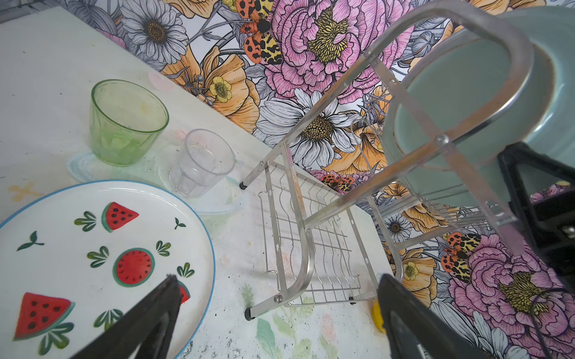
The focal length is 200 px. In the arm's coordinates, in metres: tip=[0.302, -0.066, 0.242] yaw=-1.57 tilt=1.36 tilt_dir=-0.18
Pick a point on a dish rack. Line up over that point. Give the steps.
Dish rack: at (306, 264)
Spot straight below the gripper: (132, 357)
Error right in the image ~ 0.121 m
Error up in the image ~ 0.077 m
Image right, in the arm's axes = (cos(yaw), sin(yaw)) = (cos(-1.57), sin(-1.57)) = (0.001, -1.000)
Image up, in the arm's axes = (-sin(yaw), cos(yaw)) = (1.000, 0.001)
Move = error right * image right + error up * image up = 0.121 * (0.001, -1.000) + 0.077 * (1.000, 0.001) = (0.077, -0.121) m
Goal = tip + move = (0.302, -0.066) + (0.077, -0.121) = (0.379, -0.187) m
Distance to move = sqrt(0.077**2 + (-0.121)**2) = 0.143 m
Already lined up (within 0.02 m)? 0.143 >= 0.02, so no
